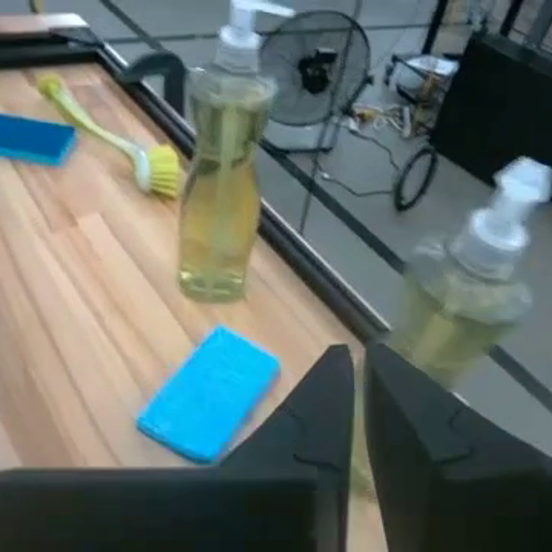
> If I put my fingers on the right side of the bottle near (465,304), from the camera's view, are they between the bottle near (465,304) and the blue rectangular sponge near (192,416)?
no
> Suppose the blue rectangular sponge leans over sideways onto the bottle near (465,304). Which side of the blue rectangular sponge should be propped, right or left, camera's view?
right
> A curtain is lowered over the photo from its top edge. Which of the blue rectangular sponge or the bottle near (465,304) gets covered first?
the bottle
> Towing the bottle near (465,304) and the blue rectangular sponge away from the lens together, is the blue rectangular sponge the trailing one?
no
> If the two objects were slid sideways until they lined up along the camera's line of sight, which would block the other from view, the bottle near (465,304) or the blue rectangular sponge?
the bottle
